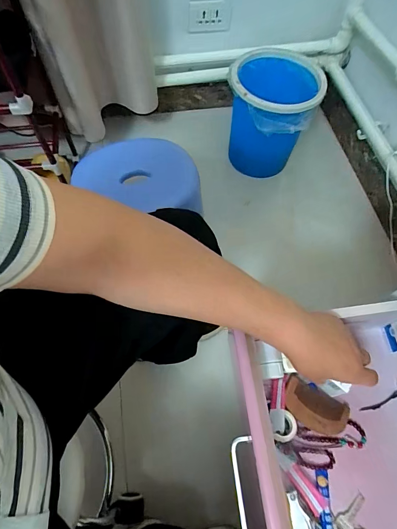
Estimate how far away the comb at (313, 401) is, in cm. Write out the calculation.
Endpoints: (285, 391), (346, 426)
Actual span ~ 9.3 cm
Span in pixels = sqrt((346 - 285)**2 + (426 - 391)**2) = 70 px
Focal length ~ 320 px
Distance = focal length * actual span / span in pixels = 320 * 9.3 / 70 = 42.5 cm
